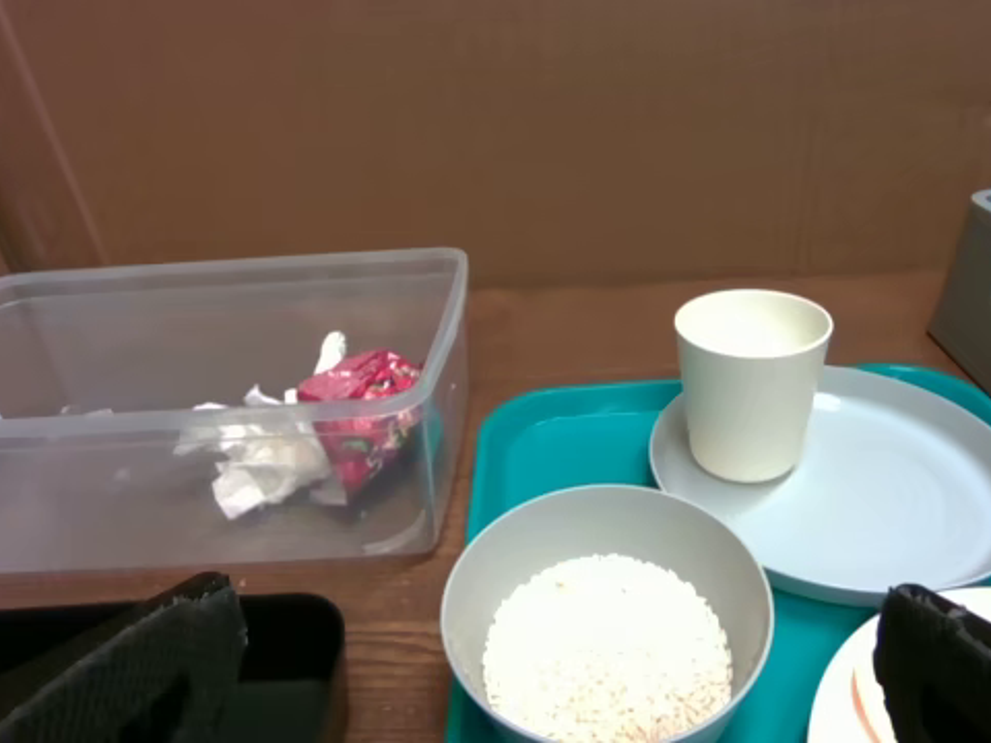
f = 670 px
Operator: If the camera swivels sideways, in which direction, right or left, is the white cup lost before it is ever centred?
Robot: left
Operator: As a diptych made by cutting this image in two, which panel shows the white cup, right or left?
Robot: right
